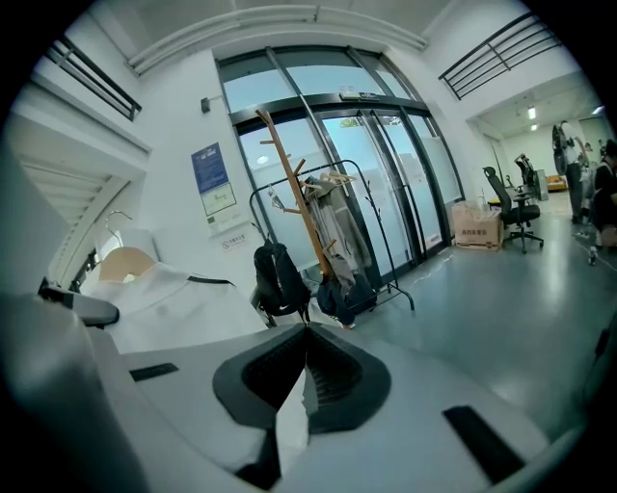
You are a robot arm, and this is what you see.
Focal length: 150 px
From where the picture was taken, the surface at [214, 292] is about 300 mm away.
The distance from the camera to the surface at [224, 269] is 1169 mm.
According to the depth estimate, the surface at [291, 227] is 1519 mm from the camera.
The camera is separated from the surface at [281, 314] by 1016 mm.
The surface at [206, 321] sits 243 mm from the camera.
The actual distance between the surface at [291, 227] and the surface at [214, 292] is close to 1264 mm.
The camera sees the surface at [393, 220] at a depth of 1746 mm.
